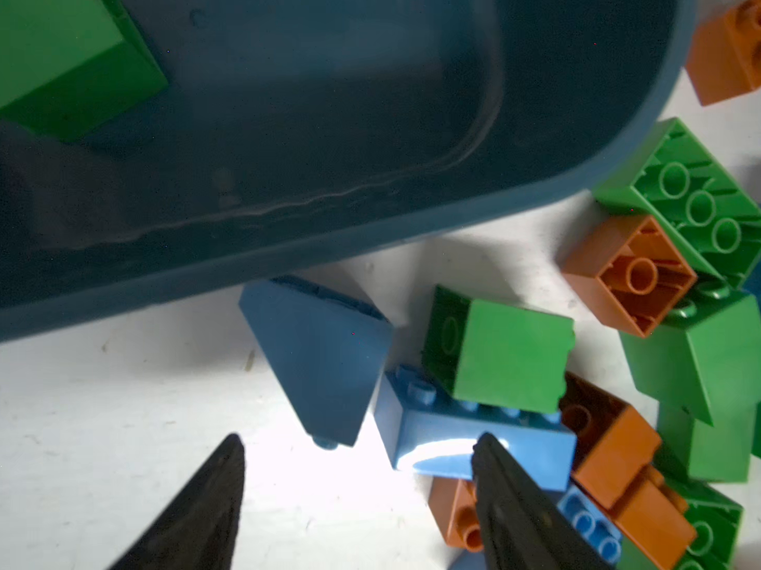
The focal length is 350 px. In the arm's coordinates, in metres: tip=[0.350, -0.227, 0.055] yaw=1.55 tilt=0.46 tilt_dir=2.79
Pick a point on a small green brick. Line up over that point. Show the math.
Small green brick: pixel (703, 367)
Where the gripper would land: (345, 421)
Offset right in the picture ≈ 0.134 m
Offset up in the picture ≈ 0.008 m
Picture right, in the arm's axes = (cos(yaw), sin(yaw)) = (cos(1.55), sin(1.55)) = (0.021, 1.000)
Picture up, in the arm's axes = (-sin(yaw), cos(yaw)) = (-1.000, 0.021)
Move = offset right · picture right + offset up · picture up = 0.134 · (0.021, 1.000) + 0.008 · (-1.000, 0.021) = (-0.005, 0.134) m
Goal = tip + move = (0.350, -0.227) + (-0.005, 0.134) = (0.345, -0.093) m
Length of the move = √((-0.005)² + 0.134²) = 0.134 m
Lined up before the move (within 0.02 m)? 0.134 ≥ 0.02, so no
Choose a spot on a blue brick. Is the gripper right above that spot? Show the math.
Blue brick: pixel (429, 425)
Where the gripper would land: (345, 421)
Offset right in the picture ≈ 0.028 m
Offset up in the picture ≈ -0.004 m
Picture right, in the arm's axes = (cos(yaw), sin(yaw)) = (cos(1.55), sin(1.55)) = (0.021, 1.000)
Picture up, in the arm's axes = (-sin(yaw), cos(yaw)) = (-1.000, 0.021)
Move = offset right · picture right + offset up · picture up = 0.028 · (0.021, 1.000) + (-0.004) · (-1.000, 0.021) = (0.005, 0.028) m
Goal = tip + move = (0.350, -0.227) + (0.005, 0.028) = (0.355, -0.199) m
Length of the move = √(0.005² + 0.028²) = 0.028 m
Lined up (within 0.02 m)? 0.028 ≥ 0.02, so no
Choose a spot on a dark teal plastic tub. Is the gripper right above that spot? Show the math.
Dark teal plastic tub: pixel (402, 93)
Where the gripper would land: (345, 421)
Offset right in the picture ≈ 0.026 m
Offset up in the picture ≈ 0.106 m
Picture right, in the arm's axes = (cos(yaw), sin(yaw)) = (cos(1.55), sin(1.55)) = (0.021, 1.000)
Picture up, in the arm's axes = (-sin(yaw), cos(yaw)) = (-1.000, 0.021)
Move = offset right · picture right + offset up · picture up = 0.026 · (0.021, 1.000) + 0.106 · (-1.000, 0.021) = (-0.105, 0.028) m
Goal = tip + move = (0.350, -0.227) + (-0.105, 0.028) = (0.245, -0.199) m
Length of the move = √((-0.105)² + 0.028²) = 0.109 m
Lined up (within 0.02 m)? 0.109 ≥ 0.02, so no
